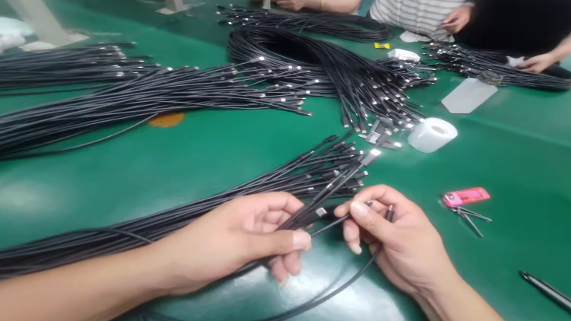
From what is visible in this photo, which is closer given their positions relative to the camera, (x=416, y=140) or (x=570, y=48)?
(x=416, y=140)

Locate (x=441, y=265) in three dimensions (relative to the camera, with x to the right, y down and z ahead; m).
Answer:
(0.145, 0.126, 0.238)

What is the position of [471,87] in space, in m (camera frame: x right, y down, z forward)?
(0.394, -0.199, 0.431)

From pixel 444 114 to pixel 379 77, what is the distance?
20.7cm

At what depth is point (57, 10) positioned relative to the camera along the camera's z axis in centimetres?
53.7

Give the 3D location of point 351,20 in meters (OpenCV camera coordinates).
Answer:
(0.240, -0.685, 0.750)

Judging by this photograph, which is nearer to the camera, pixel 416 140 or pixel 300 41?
pixel 416 140

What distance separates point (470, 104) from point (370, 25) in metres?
0.551

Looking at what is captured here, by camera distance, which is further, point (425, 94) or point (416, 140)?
point (425, 94)

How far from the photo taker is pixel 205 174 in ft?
1.146

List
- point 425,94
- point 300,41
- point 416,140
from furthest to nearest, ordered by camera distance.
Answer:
1. point 425,94
2. point 300,41
3. point 416,140

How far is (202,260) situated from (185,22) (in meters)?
0.717

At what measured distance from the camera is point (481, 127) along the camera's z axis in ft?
1.693

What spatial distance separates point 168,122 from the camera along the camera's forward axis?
0.392 meters

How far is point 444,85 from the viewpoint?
1.936ft

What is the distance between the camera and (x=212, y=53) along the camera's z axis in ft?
1.717

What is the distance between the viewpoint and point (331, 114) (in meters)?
0.433

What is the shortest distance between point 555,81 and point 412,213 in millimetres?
898

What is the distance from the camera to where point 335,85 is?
0.459m

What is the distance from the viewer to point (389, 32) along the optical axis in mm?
724

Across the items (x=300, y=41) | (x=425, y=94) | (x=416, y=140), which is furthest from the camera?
(x=425, y=94)

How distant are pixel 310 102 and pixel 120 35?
0.459m

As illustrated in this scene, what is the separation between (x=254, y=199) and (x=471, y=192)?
0.336m
